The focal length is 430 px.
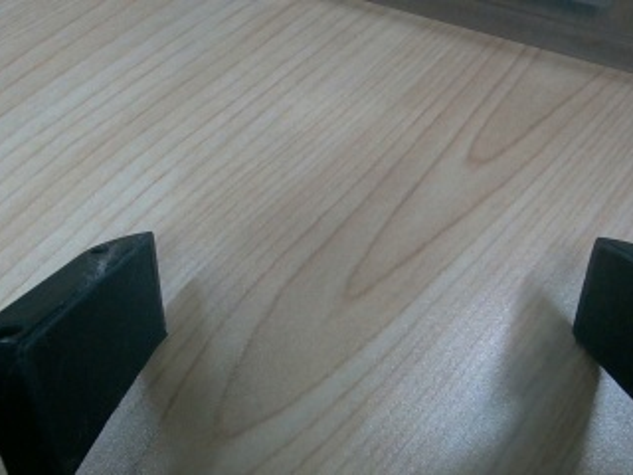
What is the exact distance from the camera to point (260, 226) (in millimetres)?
107

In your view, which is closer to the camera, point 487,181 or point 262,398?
point 262,398

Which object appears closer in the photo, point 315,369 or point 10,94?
point 315,369

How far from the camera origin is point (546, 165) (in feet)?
0.372

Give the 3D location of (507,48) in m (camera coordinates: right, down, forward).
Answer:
(0.060, -0.059, 0.132)

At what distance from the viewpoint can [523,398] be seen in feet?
0.293

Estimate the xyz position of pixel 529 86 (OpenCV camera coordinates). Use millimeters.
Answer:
(63, -45, 125)

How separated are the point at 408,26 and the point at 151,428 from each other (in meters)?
0.133

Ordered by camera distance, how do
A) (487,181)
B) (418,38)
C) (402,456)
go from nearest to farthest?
(402,456) < (487,181) < (418,38)

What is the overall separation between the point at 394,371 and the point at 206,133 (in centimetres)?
7.9

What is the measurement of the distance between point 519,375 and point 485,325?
12mm

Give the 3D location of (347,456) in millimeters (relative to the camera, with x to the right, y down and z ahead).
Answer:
(6, 44, 86)

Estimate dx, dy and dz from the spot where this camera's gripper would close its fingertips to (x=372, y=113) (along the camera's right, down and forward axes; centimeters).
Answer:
(0.3, -4.3, 0.9)

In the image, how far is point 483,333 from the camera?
0.095 metres

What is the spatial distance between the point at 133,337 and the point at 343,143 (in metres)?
0.072

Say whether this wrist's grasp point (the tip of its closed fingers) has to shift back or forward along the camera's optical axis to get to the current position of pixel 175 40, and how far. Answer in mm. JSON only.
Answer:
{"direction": "forward", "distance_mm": 22}

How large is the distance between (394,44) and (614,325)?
0.328ft

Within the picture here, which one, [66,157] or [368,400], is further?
[66,157]

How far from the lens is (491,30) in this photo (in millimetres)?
135

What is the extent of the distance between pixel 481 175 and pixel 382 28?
0.060m

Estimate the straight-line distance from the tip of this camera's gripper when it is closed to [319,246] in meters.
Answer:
0.016

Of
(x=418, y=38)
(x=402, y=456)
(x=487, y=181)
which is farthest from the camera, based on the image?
(x=418, y=38)

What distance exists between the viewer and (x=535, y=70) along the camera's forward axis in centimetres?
12.8

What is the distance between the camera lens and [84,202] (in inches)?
4.38

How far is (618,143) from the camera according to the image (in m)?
0.116

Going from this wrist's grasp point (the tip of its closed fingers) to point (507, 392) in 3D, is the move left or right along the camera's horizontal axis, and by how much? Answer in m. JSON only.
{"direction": "right", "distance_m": 0.028}

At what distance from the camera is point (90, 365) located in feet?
0.215
